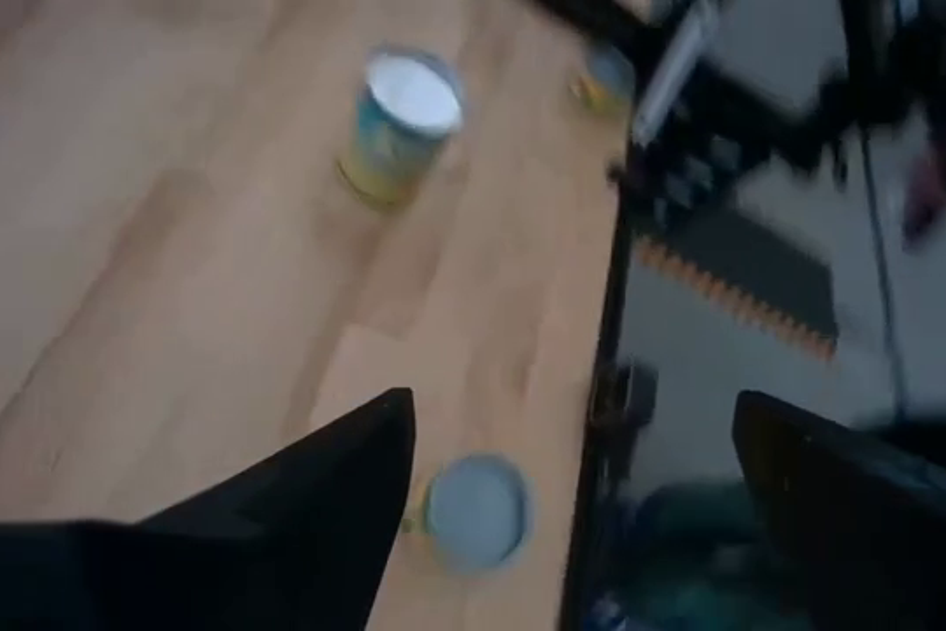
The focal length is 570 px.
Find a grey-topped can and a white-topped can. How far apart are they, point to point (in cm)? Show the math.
Grey-topped can: pixel (477, 514), depth ~ 37.7 cm
White-topped can: pixel (396, 141), depth ~ 37.1 cm
Difference in the image plane ~ 25.2 cm
Depth difference = 37.7 - 37.1 = 0.6 cm
Straight-line distance = sqrt(difference in the image plane**2 + depth difference**2) = sqrt(25.2**2 + 0.6**2) = 25.2 cm
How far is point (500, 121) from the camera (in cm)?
53.4
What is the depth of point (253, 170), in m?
0.398
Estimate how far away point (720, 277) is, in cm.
198.8
